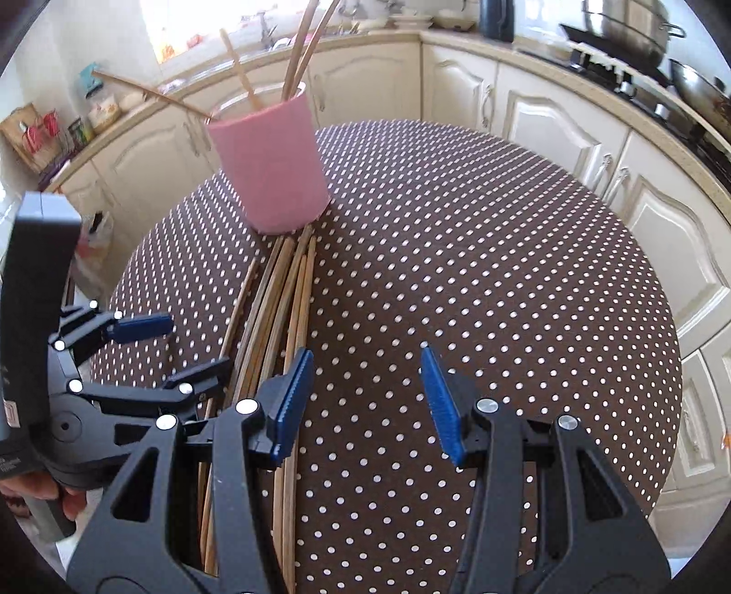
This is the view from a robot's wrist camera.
Prompt: Could you tell me how far apart point (x=183, y=227) and point (x=532, y=129) really are, in cm? Roughly is fine. Answer in a sentence.
Response: They're about 75 cm apart.

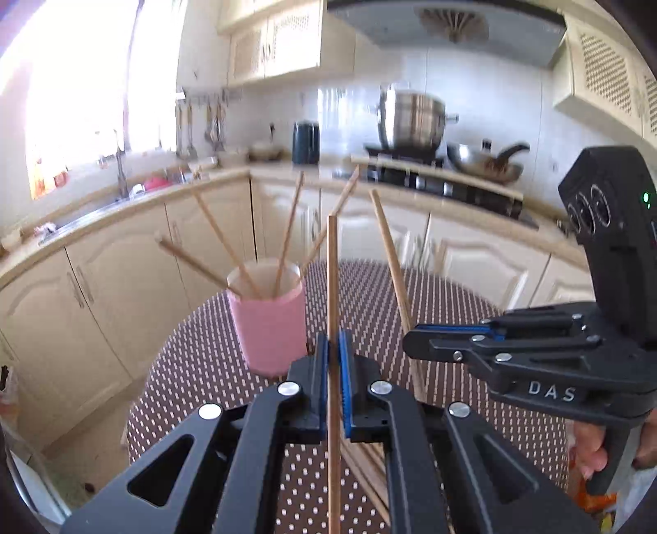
Prompt: Could you tell me how far apart point (x=415, y=405) and point (x=317, y=489) really are, in cm? Roughly is fine. Answer in a sentence.
Response: They're about 18 cm apart.

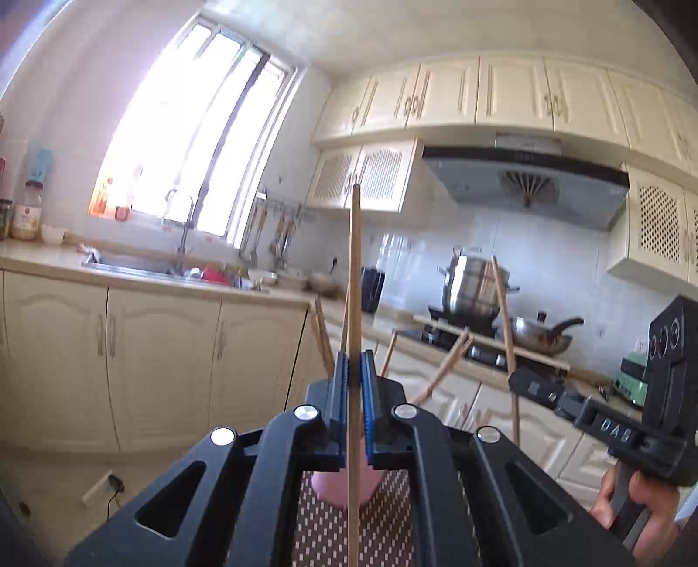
Prompt: Could you tell me how far apart point (x=470, y=395) and point (x=289, y=100) really are, in cm? Roughly is fine. Answer in a sentence.
Response: They're about 187 cm apart.

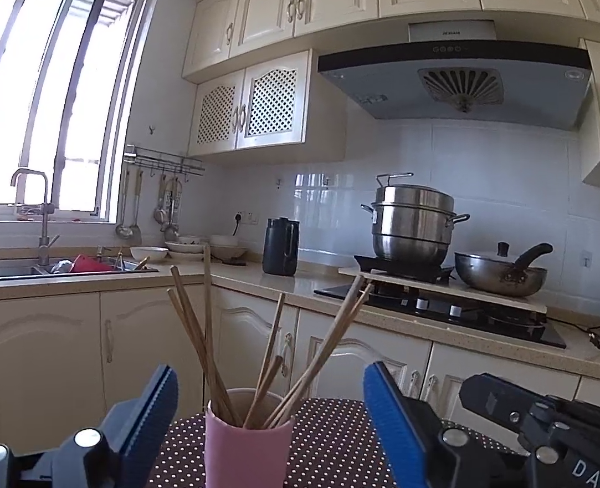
Prompt: Could you tell me how far apart point (x=517, y=93) and point (x=313, y=144) really are, in cm? Roughly is fine. Answer in a sentence.
Response: They're about 82 cm apart.

